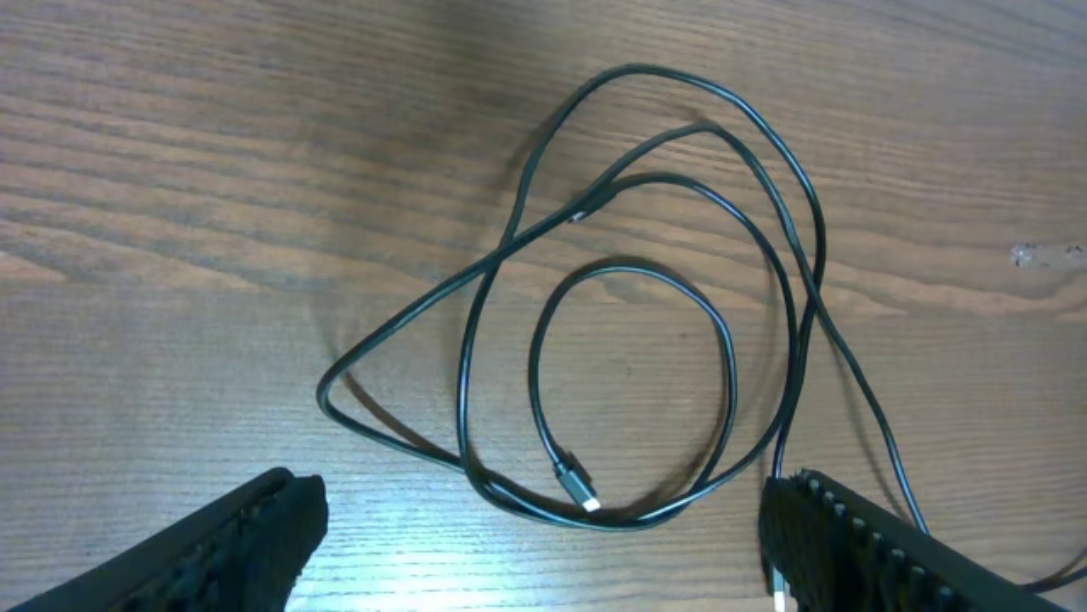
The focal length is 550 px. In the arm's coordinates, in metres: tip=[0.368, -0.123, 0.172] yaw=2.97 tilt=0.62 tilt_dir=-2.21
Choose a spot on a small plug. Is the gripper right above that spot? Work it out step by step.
Small plug: at (571, 475)
Spot straight below the gripper: (431, 407)
Gap right in the picture ≈ 0.070 m
Gap up in the picture ≈ -0.035 m
Picture right, in the arm's axes = (cos(yaw), sin(yaw)) = (cos(2.97), sin(2.97)) = (-0.985, 0.171)
Picture up, in the arm's axes = (-sin(yaw), cos(yaw)) = (-0.171, -0.985)
Move = gap right × picture right + gap up × picture up = 0.070 × (-0.985, 0.171) + (-0.035) × (-0.171, -0.985) = (-0.063, 0.046) m
Target = tip + move = (0.368, -0.123) + (-0.063, 0.046) = (0.305, -0.077) m
Length of the move = √((-0.063)² + 0.046²) = 0.078 m
Lined up (within 0.02 m)? 0.078 ≥ 0.02, so no
